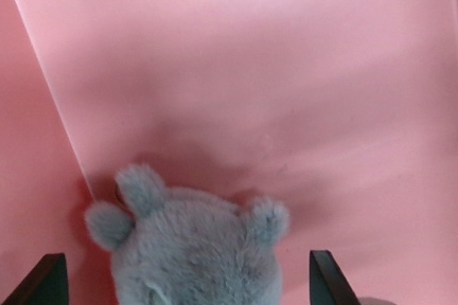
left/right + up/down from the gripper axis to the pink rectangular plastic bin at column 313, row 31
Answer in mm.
It's 62 mm right and 94 mm up.
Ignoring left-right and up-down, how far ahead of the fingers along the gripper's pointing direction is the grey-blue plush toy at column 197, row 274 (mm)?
Something like 25 mm.
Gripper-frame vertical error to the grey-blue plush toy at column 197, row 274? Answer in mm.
Shift 21 mm down.
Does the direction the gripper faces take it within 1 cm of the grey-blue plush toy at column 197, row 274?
No.
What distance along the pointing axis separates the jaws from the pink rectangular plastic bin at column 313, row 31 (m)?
The pink rectangular plastic bin at column 313, row 31: 0.061 m.
